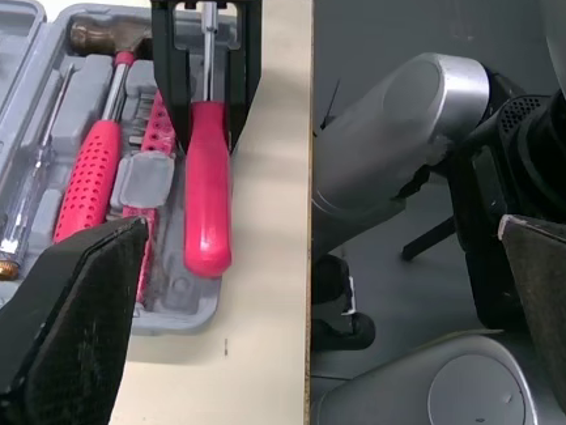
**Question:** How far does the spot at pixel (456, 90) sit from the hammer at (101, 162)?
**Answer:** 0.261m

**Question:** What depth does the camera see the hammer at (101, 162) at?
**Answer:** 0.256m

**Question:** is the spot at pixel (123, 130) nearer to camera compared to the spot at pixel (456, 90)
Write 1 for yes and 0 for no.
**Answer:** 1

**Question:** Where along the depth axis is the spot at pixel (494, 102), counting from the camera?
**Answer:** 0.380m

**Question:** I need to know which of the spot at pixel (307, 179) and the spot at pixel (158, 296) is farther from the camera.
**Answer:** the spot at pixel (307, 179)

